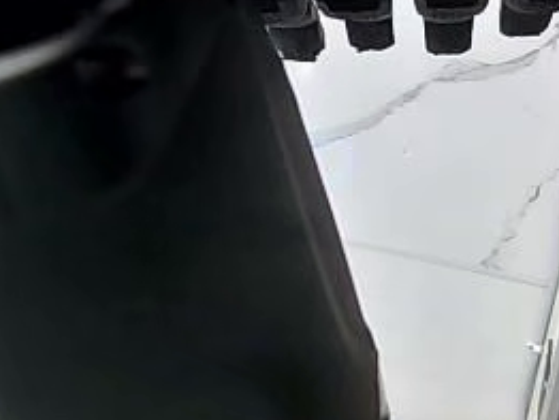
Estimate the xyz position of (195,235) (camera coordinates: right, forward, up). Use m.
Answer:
(-0.007, 0.055, -0.002)

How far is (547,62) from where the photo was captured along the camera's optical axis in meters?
0.462

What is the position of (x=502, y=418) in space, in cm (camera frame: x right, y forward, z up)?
(18.2, 51.5, -17.2)

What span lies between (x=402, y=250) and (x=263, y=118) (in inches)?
18.76

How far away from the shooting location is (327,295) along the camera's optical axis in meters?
0.069

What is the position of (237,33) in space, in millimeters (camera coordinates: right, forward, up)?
(-4, 62, 17)

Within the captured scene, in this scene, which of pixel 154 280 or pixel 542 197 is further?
pixel 542 197

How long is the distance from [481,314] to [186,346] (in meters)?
0.488

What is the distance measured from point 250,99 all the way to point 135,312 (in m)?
0.021

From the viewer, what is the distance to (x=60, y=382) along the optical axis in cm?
5.8

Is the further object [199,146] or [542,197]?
[542,197]

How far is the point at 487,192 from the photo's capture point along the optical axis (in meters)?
0.493

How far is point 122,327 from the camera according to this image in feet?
0.183

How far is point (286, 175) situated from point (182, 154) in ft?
0.042

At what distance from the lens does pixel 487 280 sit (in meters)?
0.503

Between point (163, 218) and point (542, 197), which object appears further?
point (542, 197)

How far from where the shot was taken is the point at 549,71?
46.3 cm

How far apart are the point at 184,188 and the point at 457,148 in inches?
18.45

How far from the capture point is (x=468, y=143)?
49.3 cm

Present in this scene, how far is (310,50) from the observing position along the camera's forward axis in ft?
0.408
